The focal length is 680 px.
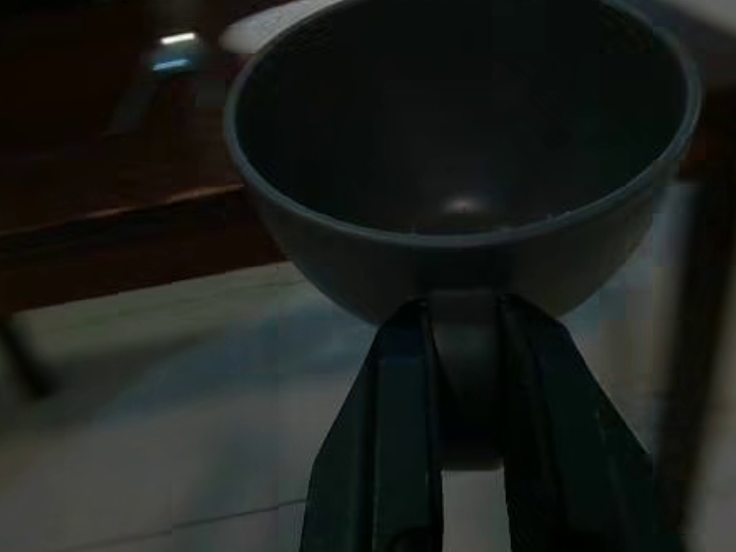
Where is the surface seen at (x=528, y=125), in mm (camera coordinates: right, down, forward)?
(38, -36, 163)

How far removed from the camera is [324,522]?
6.9cm

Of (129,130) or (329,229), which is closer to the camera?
(329,229)

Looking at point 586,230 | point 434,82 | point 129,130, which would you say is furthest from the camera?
point 129,130

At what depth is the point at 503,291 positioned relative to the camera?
0.103 metres

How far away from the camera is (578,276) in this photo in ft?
0.353

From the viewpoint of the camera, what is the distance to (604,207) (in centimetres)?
9.9

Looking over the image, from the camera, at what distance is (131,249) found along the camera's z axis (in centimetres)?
41.8

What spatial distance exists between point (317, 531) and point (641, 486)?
3.2cm

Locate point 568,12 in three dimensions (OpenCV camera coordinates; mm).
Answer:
(42, -56, 142)

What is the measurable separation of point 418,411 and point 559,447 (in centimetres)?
1.5

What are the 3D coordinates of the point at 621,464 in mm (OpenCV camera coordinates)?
(25, 19, 70)

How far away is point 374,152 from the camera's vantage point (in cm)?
17.0

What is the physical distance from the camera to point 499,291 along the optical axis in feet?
0.339

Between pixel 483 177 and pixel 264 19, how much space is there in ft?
1.684

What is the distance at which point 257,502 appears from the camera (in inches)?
38.45

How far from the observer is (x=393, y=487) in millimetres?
67

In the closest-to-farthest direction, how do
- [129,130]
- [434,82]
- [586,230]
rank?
[586,230]
[434,82]
[129,130]

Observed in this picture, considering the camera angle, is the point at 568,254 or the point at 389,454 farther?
the point at 568,254

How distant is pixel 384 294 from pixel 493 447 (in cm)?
2.9

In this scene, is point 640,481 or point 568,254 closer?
point 640,481

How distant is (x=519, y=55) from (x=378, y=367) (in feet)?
0.331

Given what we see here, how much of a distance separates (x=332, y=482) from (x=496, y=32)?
0.117 meters
